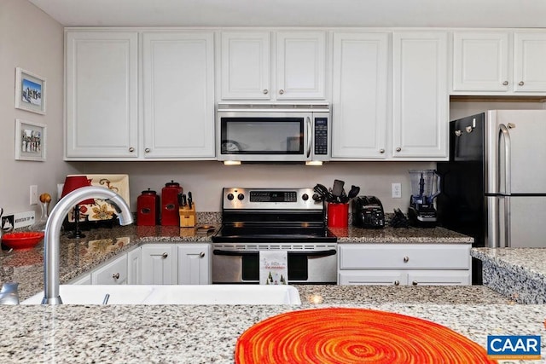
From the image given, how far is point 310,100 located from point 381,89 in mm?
526

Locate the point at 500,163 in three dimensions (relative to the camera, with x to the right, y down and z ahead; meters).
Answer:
(1.42, -0.12, 2.33)

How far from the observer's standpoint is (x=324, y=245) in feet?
7.91

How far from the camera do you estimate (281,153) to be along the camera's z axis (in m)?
2.70

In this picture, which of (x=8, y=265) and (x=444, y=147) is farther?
(x=444, y=147)

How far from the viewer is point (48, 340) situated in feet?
1.79

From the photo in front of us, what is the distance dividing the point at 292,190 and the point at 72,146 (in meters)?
1.68

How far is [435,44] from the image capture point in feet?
8.96

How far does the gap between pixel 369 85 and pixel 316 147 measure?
0.61 meters

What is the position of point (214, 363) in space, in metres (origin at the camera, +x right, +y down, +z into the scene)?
(-0.08, 0.23, 0.48)

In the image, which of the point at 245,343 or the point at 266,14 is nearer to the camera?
the point at 245,343

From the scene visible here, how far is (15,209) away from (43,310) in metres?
1.90

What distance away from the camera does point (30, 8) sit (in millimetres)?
2336

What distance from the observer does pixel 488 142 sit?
2.36 metres

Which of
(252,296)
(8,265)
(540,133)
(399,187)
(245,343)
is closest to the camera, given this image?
(245,343)

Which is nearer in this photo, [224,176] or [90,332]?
[90,332]

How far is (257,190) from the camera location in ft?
9.89

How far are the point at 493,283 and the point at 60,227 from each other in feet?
4.03

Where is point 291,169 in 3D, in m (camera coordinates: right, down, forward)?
(0.15, -0.11, 3.07)

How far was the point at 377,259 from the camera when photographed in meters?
2.45

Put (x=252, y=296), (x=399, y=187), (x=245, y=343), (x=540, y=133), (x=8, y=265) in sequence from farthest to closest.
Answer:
1. (x=399, y=187)
2. (x=540, y=133)
3. (x=8, y=265)
4. (x=252, y=296)
5. (x=245, y=343)

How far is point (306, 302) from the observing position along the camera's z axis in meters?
1.15

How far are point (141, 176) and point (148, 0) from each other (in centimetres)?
136
